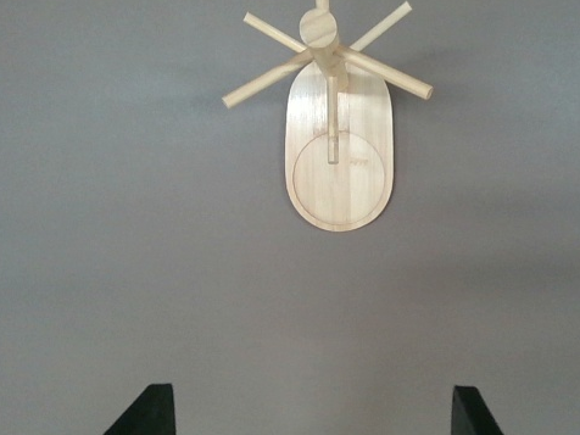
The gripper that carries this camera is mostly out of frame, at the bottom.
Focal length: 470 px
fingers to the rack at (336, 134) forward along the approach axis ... 0.326 meters
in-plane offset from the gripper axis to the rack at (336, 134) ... right: 0.004 meters, then up: 0.136 meters
